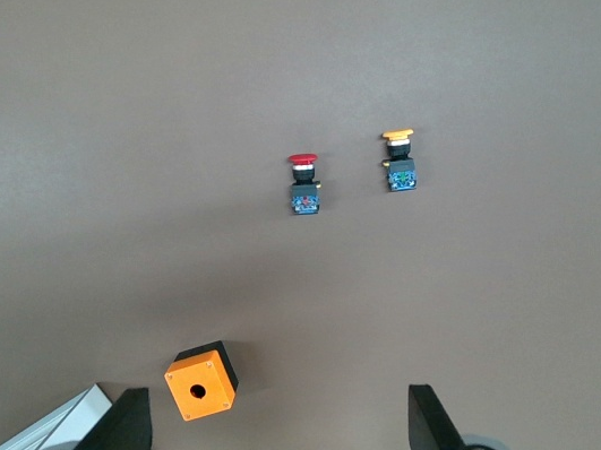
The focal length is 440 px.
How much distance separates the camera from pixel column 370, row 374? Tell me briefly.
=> Seen from the camera, pixel column 370, row 374 lies at a depth of 65.1 cm.
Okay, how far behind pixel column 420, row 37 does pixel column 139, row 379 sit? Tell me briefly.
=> In this image, pixel column 139, row 379 is behind pixel column 420, row 37 by roughly 11.1 cm.
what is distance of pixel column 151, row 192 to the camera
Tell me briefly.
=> The camera is separated from pixel column 151, row 192 by 61.2 cm.
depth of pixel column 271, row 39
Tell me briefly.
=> The depth of pixel column 271, row 39 is 56.6 cm.
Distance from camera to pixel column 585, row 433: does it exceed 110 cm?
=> no
